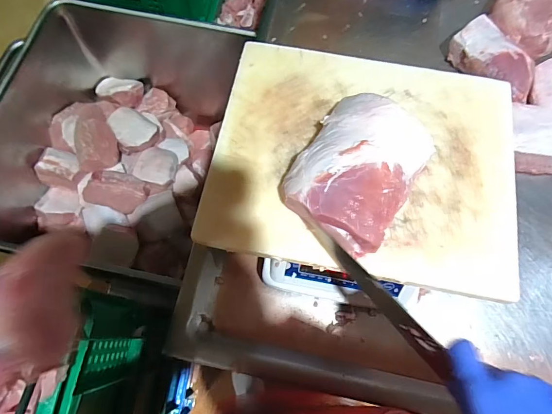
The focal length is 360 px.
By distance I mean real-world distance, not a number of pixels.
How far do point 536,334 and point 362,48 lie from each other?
23.64 inches

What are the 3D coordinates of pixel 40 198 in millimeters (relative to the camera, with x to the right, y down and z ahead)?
(-686, -23, 1054)

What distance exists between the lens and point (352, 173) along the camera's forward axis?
1.278ft

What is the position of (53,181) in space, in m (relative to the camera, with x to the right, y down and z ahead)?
(-0.637, -0.072, 1.035)

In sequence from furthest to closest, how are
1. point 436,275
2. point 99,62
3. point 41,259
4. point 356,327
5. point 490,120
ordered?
point 99,62 > point 356,327 > point 490,120 > point 436,275 > point 41,259

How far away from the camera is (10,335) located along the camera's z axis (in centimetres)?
24.3

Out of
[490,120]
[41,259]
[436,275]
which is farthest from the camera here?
[490,120]

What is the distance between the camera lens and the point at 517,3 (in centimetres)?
72.6

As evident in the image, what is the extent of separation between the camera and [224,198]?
437mm

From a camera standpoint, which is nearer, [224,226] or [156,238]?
[224,226]

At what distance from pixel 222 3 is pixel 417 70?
3.378 feet

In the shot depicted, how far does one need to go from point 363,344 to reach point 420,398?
10.1cm

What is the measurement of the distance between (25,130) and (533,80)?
4.002ft

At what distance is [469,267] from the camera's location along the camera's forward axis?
1.364 feet

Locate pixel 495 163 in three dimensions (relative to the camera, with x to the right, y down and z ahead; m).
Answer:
(0.274, -0.054, 0.451)

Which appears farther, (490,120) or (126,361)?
(126,361)

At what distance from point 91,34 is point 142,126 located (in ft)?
0.995

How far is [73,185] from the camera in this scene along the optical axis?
103.7 cm

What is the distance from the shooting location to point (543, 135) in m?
0.620

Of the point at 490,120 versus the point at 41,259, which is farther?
the point at 490,120

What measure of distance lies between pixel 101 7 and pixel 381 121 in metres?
0.989

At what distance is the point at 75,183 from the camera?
1036mm

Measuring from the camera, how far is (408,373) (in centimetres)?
52.8
